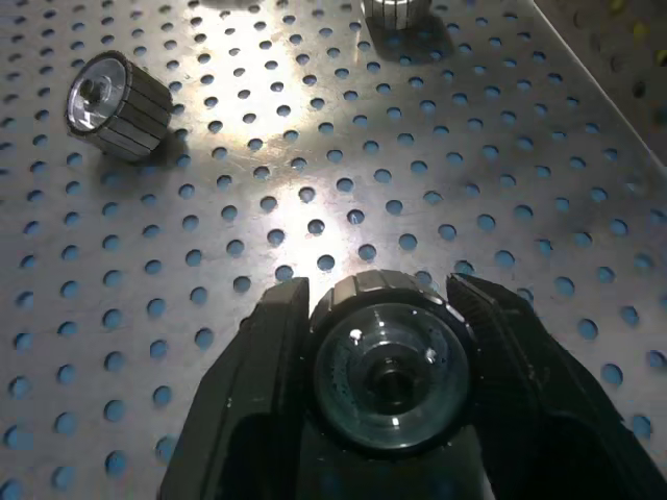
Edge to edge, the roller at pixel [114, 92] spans 4.0 cm.
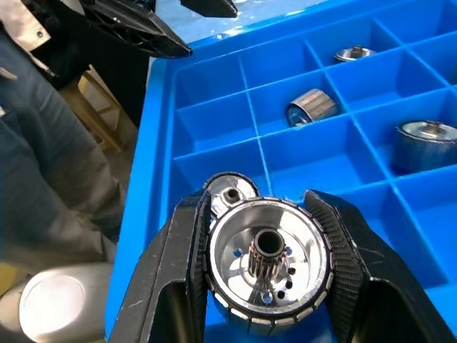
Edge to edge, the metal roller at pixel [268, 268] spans 3.3 cm.
